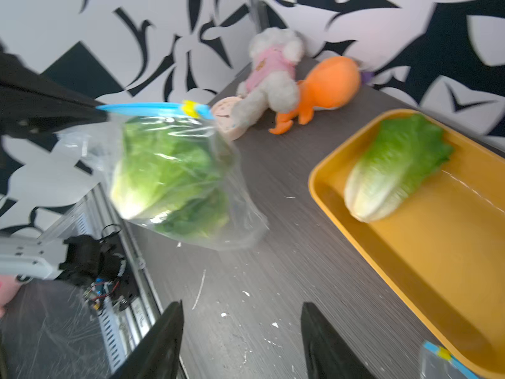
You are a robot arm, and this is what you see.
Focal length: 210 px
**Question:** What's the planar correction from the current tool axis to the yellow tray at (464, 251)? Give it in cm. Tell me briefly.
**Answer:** Shift 34.4 centimetres to the right and 14.4 centimetres down.

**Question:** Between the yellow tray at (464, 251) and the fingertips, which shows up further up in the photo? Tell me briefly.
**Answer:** The yellow tray at (464, 251) is further up in the photo.

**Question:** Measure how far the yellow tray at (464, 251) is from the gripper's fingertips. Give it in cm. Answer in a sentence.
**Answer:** The distance from the fingertips to the yellow tray at (464, 251) is 42.5 centimetres.

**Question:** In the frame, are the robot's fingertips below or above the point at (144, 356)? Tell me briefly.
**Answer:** In the frame, the robot's fingertips are above the point at (144, 356).

